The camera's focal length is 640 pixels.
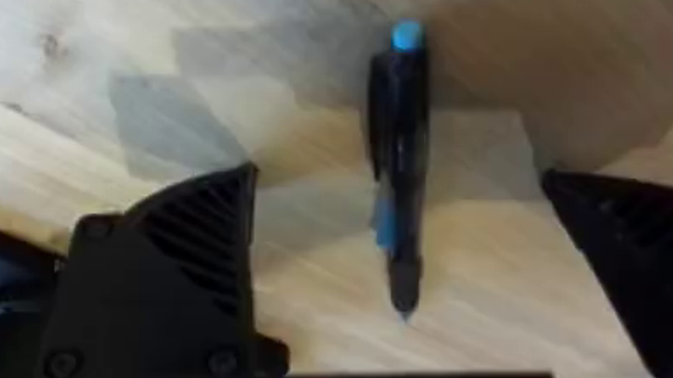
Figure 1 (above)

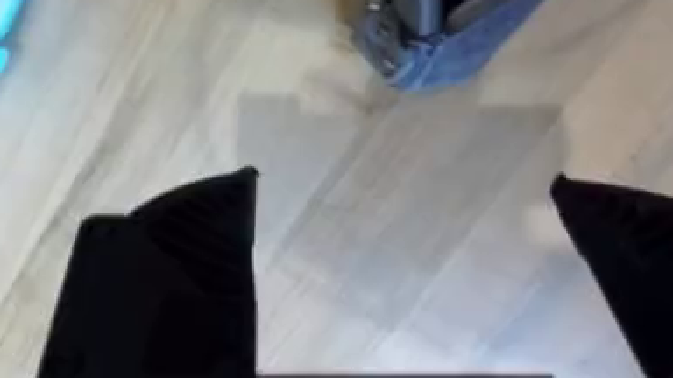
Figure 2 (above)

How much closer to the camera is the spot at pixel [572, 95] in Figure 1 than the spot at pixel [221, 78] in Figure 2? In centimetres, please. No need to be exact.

21 centimetres

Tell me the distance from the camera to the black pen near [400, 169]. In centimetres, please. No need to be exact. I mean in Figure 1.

~18 centimetres

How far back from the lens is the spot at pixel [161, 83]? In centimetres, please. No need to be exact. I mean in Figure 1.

~17 centimetres

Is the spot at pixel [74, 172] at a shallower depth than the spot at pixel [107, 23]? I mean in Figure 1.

no

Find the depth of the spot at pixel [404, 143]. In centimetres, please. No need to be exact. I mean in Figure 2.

~40 centimetres

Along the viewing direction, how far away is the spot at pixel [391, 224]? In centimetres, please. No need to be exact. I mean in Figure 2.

~41 centimetres

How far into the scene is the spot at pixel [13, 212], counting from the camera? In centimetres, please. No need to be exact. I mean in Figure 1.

~21 centimetres

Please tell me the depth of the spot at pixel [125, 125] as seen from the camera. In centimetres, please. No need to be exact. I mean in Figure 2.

~41 centimetres

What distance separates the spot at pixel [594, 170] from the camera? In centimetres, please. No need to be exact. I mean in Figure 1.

~21 centimetres

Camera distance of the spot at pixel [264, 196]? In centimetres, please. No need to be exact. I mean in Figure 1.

~21 centimetres

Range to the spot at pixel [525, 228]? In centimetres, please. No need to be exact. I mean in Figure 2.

~40 centimetres

